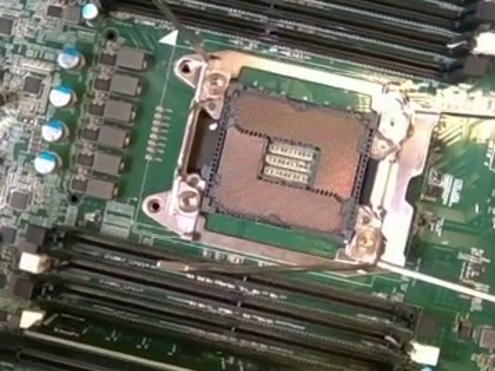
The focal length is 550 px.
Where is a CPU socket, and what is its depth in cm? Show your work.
Position in the image: (267, 157)
Edge pixels: (183, 140), (406, 189)
Size in pixels = √((406 − 183)² + (189 − 140)²) = 228 px
True size ≈ 8.6 cm
Depth = focal length × true size / size in pixels = 550 × 8.6 / 228 = 20.7 cm
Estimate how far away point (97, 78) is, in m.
0.217
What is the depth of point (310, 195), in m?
0.212
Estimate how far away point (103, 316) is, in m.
0.216
